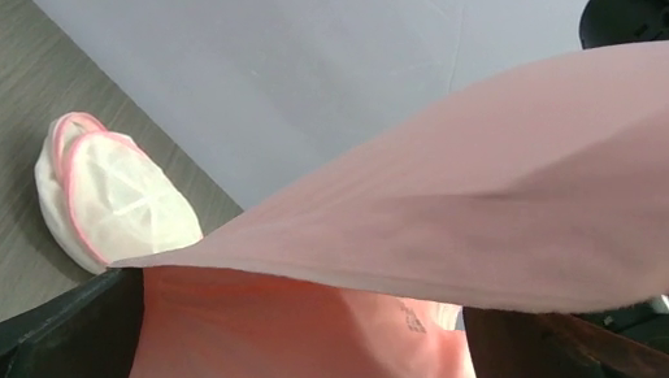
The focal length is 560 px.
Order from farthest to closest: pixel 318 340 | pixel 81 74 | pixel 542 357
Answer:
1. pixel 81 74
2. pixel 318 340
3. pixel 542 357

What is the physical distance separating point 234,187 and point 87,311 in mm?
672

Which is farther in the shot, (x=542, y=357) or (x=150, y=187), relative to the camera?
(x=150, y=187)

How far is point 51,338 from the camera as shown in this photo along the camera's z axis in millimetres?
93

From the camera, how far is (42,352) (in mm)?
89

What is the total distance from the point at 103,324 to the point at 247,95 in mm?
610

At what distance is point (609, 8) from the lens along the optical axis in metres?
0.276

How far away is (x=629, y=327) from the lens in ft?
1.367

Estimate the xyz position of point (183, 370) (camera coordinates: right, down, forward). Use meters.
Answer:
(-0.038, 0.046, 0.139)

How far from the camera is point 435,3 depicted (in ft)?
2.159

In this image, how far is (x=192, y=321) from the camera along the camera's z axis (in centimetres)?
14.1

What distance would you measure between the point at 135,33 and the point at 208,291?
591mm

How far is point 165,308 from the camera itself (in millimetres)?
141

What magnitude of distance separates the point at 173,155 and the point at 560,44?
491 millimetres

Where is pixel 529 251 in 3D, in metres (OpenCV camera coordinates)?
(0.034, 0.011, 0.100)

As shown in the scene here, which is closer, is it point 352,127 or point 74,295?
point 74,295

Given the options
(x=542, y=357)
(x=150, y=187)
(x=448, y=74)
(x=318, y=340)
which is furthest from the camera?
(x=448, y=74)

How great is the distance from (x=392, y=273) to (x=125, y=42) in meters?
0.644

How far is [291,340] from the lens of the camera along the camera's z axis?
139 mm

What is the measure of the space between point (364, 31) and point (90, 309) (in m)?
0.605

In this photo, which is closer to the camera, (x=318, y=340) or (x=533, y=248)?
(x=533, y=248)

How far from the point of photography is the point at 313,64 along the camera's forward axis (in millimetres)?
691

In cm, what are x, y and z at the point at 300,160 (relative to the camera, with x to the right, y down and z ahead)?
(-4.7, -3.8, 76.1)
